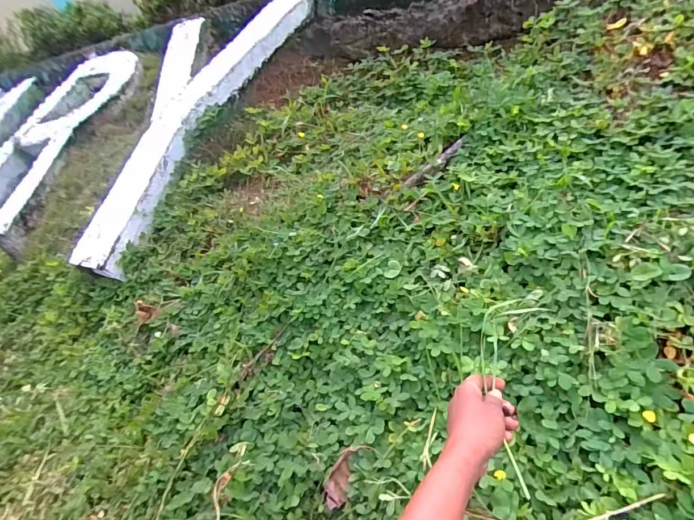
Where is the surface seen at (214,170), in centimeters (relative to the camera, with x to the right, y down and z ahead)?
(-46.6, -31.8, 142.1)

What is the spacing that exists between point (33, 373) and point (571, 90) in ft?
5.60

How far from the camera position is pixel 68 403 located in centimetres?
107.1

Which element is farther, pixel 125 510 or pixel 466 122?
pixel 466 122

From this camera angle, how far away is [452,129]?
1043mm

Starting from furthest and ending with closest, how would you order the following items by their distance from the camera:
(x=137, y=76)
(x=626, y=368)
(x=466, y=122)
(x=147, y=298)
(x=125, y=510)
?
(x=137, y=76) > (x=147, y=298) > (x=466, y=122) > (x=125, y=510) > (x=626, y=368)

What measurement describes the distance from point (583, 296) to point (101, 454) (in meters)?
1.07

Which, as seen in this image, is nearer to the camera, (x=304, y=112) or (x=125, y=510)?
(x=125, y=510)

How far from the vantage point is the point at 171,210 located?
1361 millimetres

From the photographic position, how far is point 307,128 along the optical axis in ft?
4.52

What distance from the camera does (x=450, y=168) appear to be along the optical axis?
0.97 meters

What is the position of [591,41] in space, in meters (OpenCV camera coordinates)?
(0.620, -0.556, 0.966)

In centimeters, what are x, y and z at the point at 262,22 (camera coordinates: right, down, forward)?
(-33.2, -93.9, 155.9)

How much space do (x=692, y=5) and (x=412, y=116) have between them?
0.73m

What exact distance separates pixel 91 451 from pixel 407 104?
50.32 inches

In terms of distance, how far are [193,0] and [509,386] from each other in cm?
258.3

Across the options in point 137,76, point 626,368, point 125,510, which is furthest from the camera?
point 137,76

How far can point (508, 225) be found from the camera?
785 mm

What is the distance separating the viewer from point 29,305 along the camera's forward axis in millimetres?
1441

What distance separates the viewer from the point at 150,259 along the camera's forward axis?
129.5cm

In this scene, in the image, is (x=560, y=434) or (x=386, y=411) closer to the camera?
(x=560, y=434)

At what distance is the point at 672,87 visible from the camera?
2.753 feet

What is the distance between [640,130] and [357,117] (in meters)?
0.81
